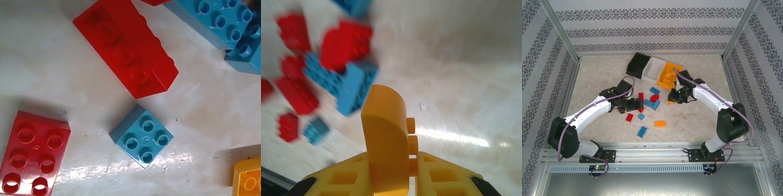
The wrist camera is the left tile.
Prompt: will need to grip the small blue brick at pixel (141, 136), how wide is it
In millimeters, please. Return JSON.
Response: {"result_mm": 34}

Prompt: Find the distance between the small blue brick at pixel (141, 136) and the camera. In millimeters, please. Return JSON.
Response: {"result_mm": 184}

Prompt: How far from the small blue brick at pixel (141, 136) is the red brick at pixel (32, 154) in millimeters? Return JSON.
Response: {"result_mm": 69}

